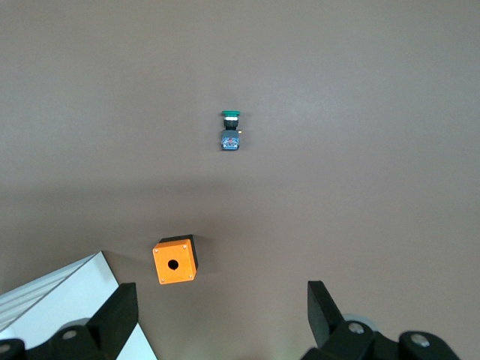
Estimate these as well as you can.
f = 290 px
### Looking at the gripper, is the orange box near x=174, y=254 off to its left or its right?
left

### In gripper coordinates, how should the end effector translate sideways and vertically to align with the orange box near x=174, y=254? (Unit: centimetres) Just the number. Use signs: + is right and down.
[-12.2, 13.7]

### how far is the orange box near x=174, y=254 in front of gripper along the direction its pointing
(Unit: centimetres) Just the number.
41.1

